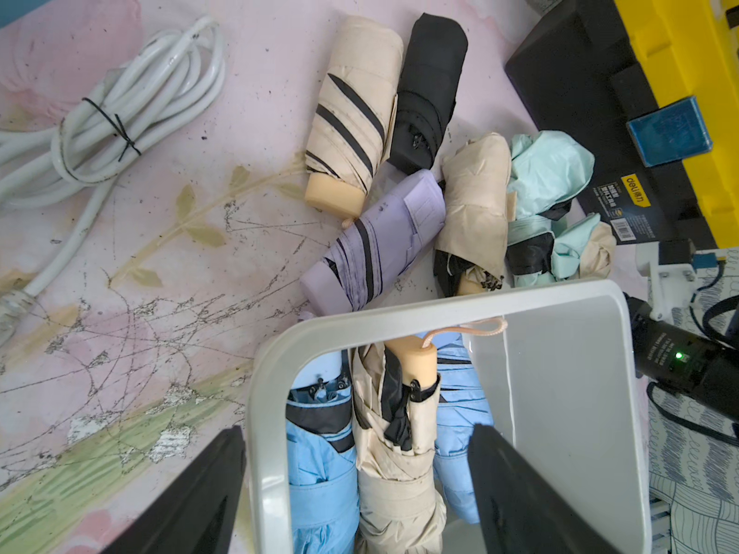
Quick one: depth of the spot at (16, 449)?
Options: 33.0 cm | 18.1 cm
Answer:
18.1 cm
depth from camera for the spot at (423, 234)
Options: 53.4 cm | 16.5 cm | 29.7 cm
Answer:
29.7 cm
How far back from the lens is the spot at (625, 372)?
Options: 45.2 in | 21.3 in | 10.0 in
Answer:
10.0 in
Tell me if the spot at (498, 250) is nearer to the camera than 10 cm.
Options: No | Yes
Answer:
No
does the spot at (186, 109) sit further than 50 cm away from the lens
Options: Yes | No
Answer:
No
